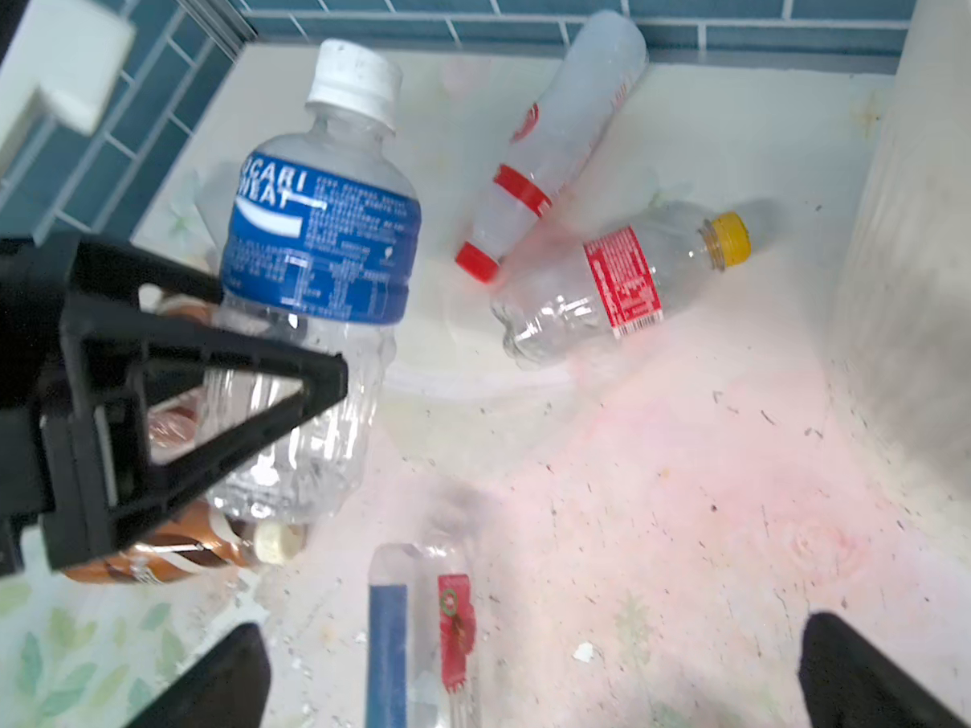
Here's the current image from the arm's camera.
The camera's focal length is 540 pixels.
<question>In the OpenGL convention, where the camera looks down the negative z axis, which object has the more negative z value, the white cap located at (x=355, y=86) or the blue-and-red strip located at (x=413, y=632)?
A. the blue-and-red strip
B. the white cap</question>
<answer>A</answer>
<question>Comparing closeness to the camera, which of these claims is a mistake: the white cap located at (x=355, y=86) is nearer or the blue-and-red strip located at (x=413, y=632) is nearer?
A. the white cap is nearer
B. the blue-and-red strip is nearer</question>
<answer>B</answer>
